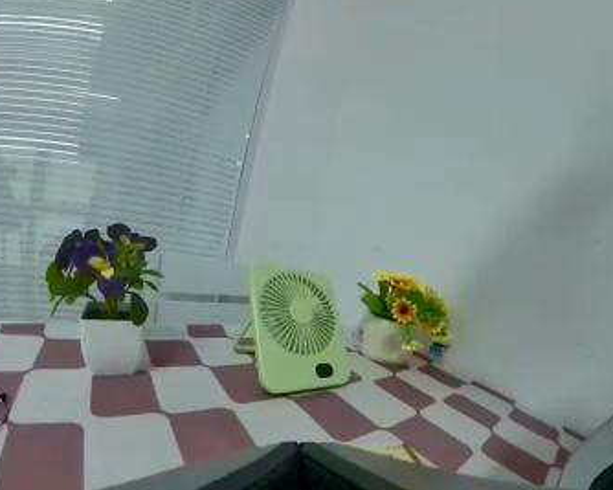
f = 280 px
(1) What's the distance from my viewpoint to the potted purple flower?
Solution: I'd say 0.215 m.
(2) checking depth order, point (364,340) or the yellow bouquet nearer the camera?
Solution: The yellow bouquet is closer to the camera.
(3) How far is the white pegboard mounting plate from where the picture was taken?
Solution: This photo doesn't show any white pegboard mounting plate.
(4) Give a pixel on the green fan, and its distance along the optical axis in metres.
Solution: (296,329), 0.327 m
